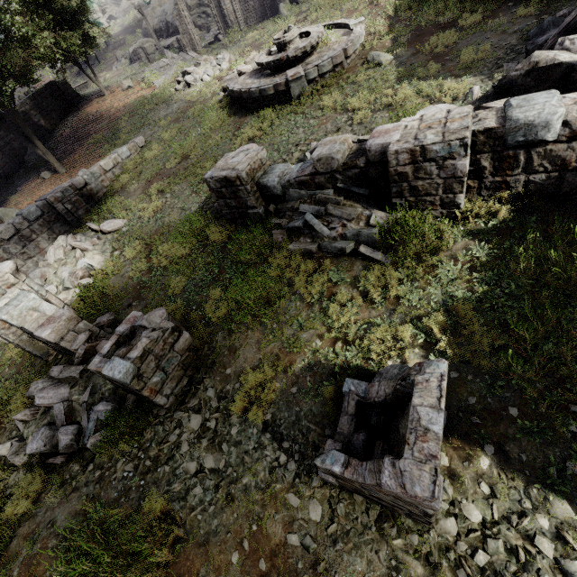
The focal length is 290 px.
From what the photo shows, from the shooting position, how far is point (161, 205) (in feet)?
35.9

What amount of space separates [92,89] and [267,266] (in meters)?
39.1

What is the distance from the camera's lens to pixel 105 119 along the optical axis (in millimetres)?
20844

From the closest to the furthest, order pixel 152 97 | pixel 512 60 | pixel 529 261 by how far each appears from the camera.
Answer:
pixel 529 261 < pixel 512 60 < pixel 152 97

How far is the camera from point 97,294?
29.5ft

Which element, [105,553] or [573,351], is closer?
[573,351]

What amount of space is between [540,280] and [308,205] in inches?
182

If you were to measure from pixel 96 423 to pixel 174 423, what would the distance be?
63.8 inches

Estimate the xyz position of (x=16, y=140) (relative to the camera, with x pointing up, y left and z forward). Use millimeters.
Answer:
(11093, 20331, 21578)

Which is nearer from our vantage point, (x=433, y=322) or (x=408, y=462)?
(x=408, y=462)

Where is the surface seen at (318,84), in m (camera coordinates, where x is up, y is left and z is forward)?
(7.76, -1.15, 10.96)

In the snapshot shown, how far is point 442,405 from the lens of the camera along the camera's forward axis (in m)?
2.68

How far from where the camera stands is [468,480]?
368 centimetres

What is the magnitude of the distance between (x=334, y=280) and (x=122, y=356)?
167 inches

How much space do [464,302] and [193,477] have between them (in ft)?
17.5

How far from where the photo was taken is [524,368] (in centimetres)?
398

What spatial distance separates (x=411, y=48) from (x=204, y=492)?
13.9 meters

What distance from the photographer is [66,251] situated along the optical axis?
10.7m

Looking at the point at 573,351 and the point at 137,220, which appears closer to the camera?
the point at 573,351

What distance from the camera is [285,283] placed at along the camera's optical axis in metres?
6.23

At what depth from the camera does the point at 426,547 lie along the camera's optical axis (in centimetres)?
351

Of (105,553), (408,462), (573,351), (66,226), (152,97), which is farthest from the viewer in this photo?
(152,97)

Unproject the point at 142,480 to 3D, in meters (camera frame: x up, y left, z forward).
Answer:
(-3.26, 2.48, 4.91)
